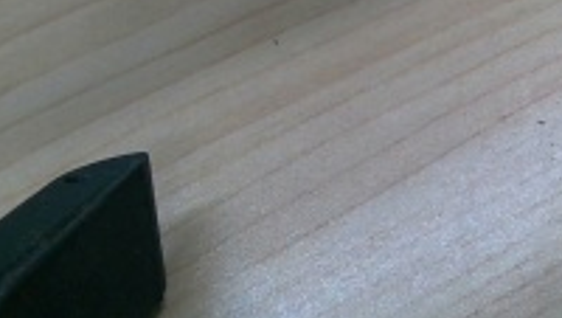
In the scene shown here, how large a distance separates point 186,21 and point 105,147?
0.038 metres

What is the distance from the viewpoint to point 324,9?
152 millimetres

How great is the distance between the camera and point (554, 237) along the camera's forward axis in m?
0.119

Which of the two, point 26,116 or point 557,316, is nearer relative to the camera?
point 557,316

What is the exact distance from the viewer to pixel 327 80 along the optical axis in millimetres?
145

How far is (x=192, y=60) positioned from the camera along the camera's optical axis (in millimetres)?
155

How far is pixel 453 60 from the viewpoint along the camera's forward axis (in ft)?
0.457

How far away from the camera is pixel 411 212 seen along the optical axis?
0.128 meters

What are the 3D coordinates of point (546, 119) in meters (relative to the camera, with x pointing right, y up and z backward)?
(0.060, 0.009, -0.130)

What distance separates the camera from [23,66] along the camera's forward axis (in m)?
0.163

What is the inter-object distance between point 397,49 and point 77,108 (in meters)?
0.077

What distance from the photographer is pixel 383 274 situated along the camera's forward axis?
0.123 meters

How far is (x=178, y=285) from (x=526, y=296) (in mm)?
71

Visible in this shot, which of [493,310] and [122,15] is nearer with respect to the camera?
[493,310]

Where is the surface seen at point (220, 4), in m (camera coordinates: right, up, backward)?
(-0.015, 0.040, -0.160)

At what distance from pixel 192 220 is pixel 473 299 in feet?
0.201

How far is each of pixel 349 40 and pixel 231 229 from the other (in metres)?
0.053

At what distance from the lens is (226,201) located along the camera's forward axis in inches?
5.39

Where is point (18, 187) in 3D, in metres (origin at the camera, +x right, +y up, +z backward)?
(-0.058, -0.006, -0.149)

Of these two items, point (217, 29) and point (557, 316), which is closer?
point (557, 316)

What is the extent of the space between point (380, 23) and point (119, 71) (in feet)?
0.213
